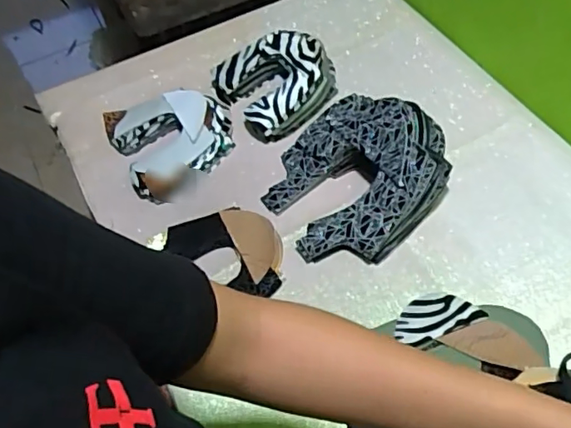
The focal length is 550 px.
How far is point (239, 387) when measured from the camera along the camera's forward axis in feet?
1.161

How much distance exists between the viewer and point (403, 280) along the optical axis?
64.1 cm

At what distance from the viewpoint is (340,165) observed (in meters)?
0.717

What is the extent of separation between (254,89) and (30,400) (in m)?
0.680

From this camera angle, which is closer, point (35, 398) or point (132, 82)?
point (35, 398)

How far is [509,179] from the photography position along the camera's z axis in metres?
0.718

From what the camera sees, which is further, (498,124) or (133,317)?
(498,124)

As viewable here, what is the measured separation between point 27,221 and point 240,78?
600 millimetres

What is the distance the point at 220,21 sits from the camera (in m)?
0.945

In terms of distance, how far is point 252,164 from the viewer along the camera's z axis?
793mm

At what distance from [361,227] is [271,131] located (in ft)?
0.640

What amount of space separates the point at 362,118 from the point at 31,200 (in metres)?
0.498

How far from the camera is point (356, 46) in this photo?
0.889 meters

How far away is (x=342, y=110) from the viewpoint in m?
0.705

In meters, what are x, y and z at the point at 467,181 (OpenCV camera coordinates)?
(0.236, -0.042, 0.719)

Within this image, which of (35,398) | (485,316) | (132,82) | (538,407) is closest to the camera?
(35,398)

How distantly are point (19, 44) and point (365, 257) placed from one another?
6.177ft

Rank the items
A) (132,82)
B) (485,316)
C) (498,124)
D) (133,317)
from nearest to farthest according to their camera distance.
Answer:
1. (133,317)
2. (485,316)
3. (498,124)
4. (132,82)

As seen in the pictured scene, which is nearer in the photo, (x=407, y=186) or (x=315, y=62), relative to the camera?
(x=407, y=186)

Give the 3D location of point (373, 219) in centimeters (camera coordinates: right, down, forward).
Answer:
(10.3, 0.6, 65.2)

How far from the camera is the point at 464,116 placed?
0.780 metres

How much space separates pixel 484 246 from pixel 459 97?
0.820 ft

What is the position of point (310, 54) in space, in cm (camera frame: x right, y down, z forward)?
(3.5, -22.5, 78.3)
